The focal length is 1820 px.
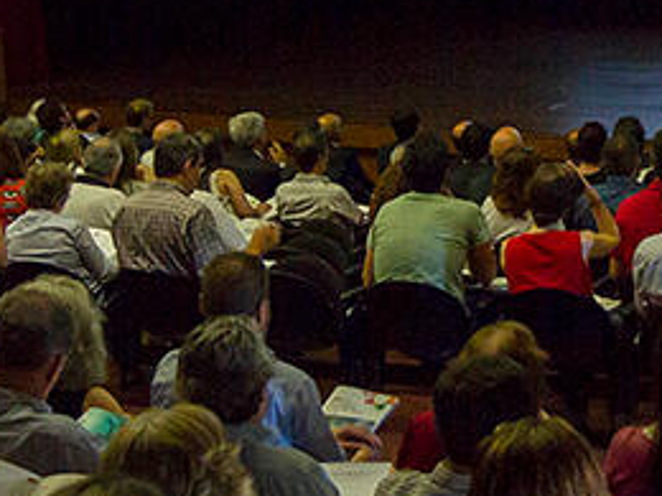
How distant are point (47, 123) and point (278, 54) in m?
6.91

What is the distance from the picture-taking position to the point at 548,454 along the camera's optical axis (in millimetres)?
2827

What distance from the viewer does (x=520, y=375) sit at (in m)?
3.64

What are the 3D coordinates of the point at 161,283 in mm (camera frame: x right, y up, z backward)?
(-627, -131, -6739)

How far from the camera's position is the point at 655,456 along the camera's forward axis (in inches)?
158

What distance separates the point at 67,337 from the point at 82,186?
3264mm

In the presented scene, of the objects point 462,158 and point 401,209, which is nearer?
point 401,209

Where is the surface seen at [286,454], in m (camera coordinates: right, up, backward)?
(-0.09, -0.42, -3.75)

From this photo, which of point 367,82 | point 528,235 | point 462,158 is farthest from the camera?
point 367,82

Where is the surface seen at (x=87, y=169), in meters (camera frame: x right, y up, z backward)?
(-1.01, 0.33, -7.49)

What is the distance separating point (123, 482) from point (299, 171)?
5426 mm

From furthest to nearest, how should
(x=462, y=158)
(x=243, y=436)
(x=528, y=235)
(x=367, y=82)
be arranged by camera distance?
1. (x=367, y=82)
2. (x=462, y=158)
3. (x=528, y=235)
4. (x=243, y=436)

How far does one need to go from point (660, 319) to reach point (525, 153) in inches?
52.1

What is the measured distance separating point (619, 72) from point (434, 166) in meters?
7.49

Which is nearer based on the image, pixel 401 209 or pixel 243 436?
pixel 243 436

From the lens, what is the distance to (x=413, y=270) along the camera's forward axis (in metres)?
6.54

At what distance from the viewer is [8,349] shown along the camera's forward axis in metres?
4.13

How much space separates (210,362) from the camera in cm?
388

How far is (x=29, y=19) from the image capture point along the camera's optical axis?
15.4 m

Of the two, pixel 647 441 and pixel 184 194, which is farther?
pixel 184 194

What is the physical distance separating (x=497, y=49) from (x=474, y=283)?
8.79 metres

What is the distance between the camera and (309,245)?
714 centimetres

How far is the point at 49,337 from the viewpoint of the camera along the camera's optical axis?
4.13m
